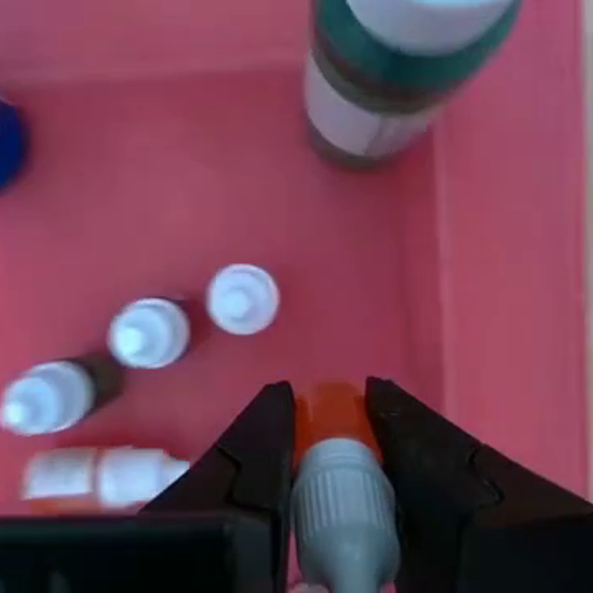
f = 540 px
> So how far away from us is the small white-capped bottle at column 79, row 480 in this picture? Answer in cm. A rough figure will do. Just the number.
16
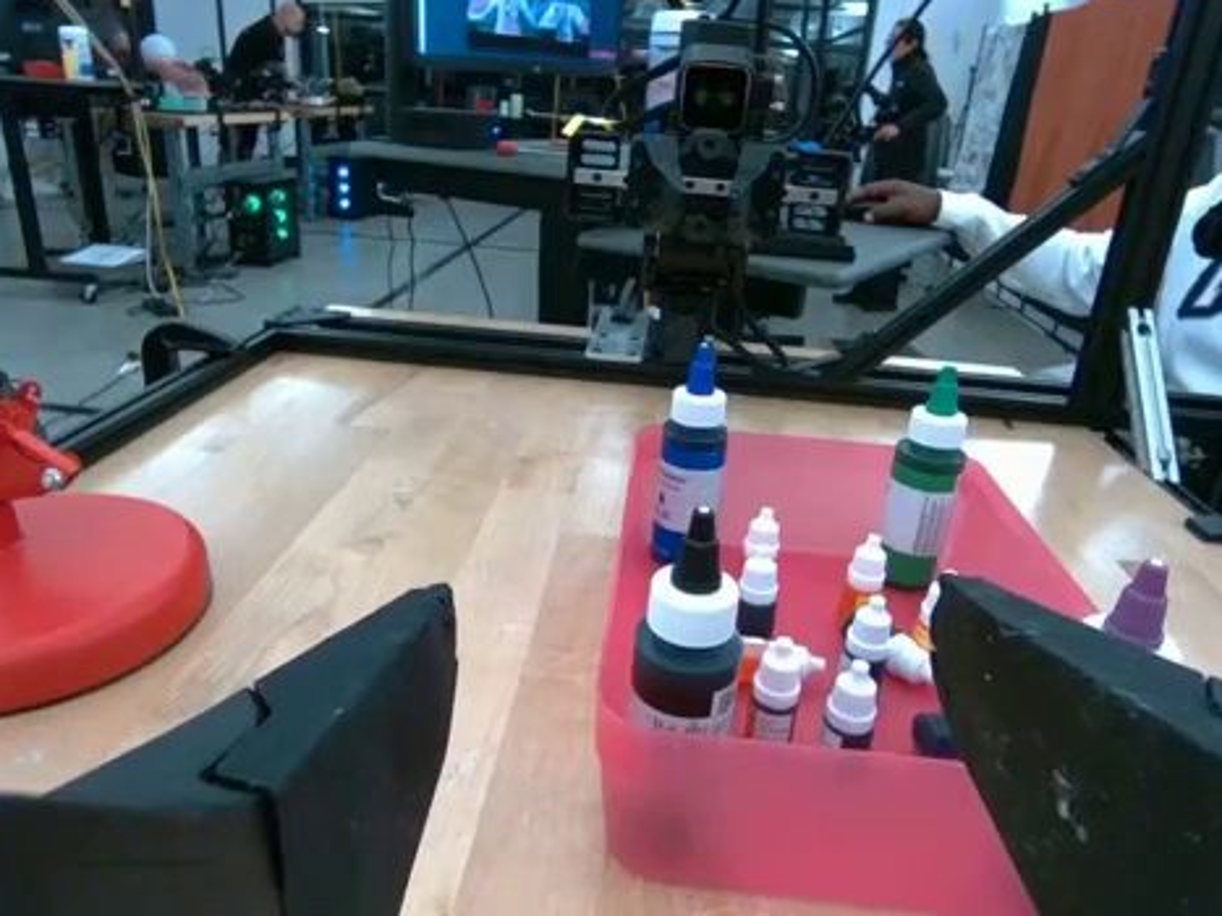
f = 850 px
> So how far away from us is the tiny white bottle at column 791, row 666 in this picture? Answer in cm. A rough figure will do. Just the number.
32
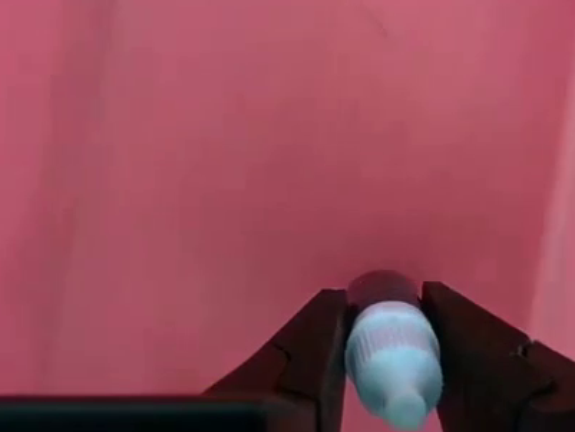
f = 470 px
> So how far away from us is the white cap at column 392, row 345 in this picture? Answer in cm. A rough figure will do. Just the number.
8
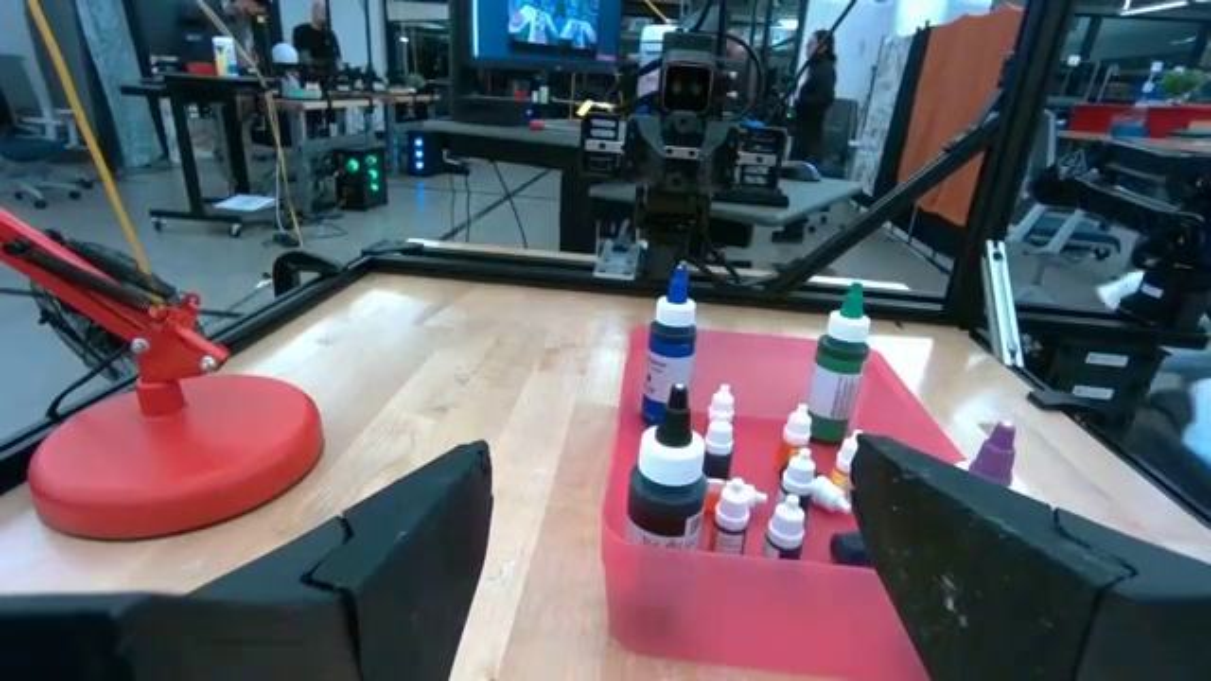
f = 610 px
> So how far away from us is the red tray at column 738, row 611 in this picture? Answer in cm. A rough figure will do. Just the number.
26
